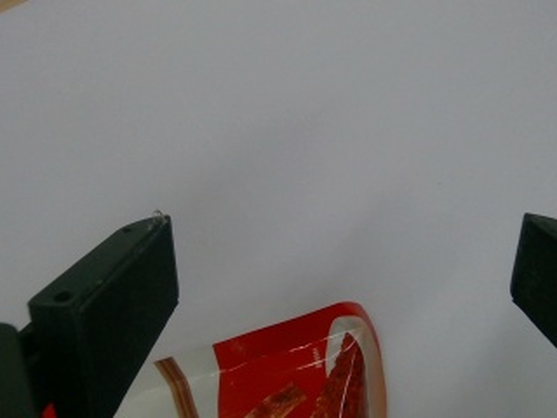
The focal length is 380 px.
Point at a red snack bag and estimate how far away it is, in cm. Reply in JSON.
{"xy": [298, 370], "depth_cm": 13.1}
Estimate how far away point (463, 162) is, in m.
0.193
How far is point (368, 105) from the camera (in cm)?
21.8
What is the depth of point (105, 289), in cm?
6.5
